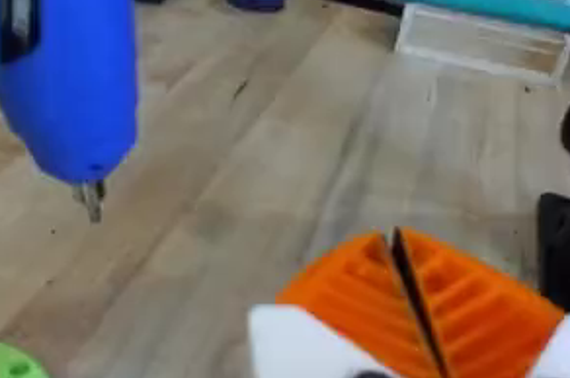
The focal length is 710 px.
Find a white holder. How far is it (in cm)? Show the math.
Location: (498, 47)
Edge pixels: (401, 26), (567, 62)
Size in pixels = √((567 − 401)² + (62 − 26)²) = 170 px
Physical size ≈ 18.5 cm
Distance from the camera = focal length × physical size ÷ size in pixels = 710 × 18.5 ÷ 170 = 77.3 cm
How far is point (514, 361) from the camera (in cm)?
14.6
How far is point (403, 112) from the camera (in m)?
0.691
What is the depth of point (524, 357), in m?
0.147
